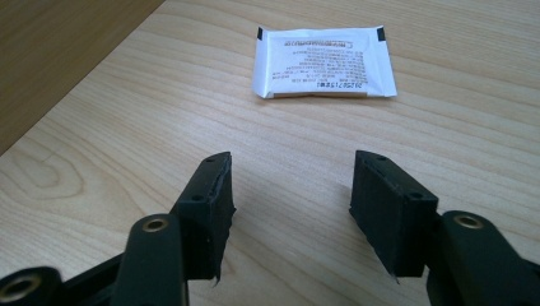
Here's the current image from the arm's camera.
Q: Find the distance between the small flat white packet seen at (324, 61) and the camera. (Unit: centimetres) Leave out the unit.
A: 13.8
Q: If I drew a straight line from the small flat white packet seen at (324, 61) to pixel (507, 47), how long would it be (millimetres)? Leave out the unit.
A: 95
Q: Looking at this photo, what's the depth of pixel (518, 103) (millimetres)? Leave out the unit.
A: 124
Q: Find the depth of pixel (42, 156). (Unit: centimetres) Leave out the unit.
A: 13.1
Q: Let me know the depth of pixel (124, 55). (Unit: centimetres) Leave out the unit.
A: 16.1
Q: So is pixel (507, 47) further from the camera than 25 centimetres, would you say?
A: no
